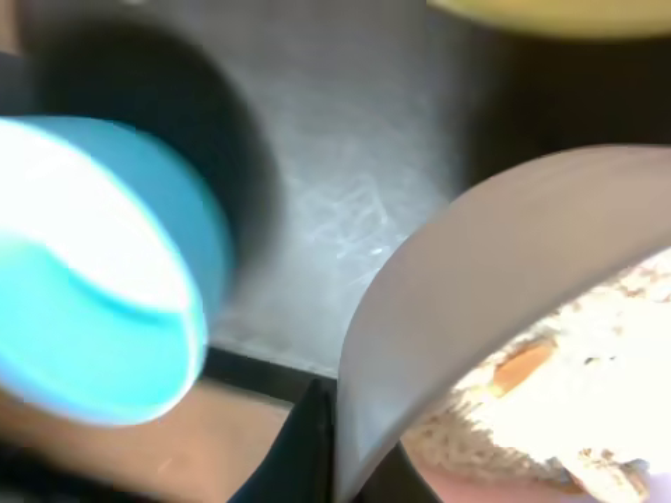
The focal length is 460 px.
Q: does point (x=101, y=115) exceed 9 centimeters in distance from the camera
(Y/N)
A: Y
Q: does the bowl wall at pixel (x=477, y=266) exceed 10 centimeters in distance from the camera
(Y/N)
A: N
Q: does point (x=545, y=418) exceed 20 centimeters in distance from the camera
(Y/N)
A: N
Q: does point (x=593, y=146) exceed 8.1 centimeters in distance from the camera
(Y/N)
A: Y
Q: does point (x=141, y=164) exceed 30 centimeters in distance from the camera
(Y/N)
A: N
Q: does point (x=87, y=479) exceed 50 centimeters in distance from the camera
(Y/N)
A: N
